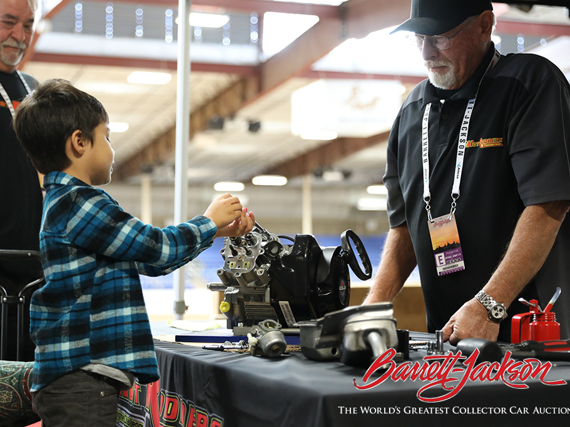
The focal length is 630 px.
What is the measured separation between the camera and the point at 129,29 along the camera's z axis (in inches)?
327

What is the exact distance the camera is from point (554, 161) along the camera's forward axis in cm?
162

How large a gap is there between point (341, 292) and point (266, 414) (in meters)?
0.53

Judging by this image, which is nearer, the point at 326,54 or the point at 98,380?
the point at 98,380

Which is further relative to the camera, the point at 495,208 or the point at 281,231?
the point at 281,231

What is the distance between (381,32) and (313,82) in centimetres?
143

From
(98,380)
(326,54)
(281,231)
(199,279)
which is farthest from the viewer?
(281,231)

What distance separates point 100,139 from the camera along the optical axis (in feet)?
4.47

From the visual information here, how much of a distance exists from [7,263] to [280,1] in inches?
196

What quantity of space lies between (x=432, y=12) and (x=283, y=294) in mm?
922

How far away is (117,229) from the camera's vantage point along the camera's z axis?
1.23 m

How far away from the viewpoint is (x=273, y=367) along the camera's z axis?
1.21 metres

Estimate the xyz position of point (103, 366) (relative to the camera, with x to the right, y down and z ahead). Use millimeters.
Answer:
(-359, 302, 1241)

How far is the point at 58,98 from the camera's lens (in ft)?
4.33

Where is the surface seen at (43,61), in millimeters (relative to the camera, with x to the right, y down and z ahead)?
(-3215, -2024, 8336)

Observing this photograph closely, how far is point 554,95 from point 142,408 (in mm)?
1361

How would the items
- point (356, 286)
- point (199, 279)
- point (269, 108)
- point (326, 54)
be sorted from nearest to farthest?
point (356, 286), point (326, 54), point (269, 108), point (199, 279)

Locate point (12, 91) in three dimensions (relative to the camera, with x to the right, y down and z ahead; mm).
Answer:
(-966, -432, 2216)

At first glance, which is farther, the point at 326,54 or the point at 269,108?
the point at 269,108

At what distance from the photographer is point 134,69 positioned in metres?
8.88

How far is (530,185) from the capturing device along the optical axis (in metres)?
1.63

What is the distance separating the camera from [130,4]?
259 inches

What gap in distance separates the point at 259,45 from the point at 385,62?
177 centimetres
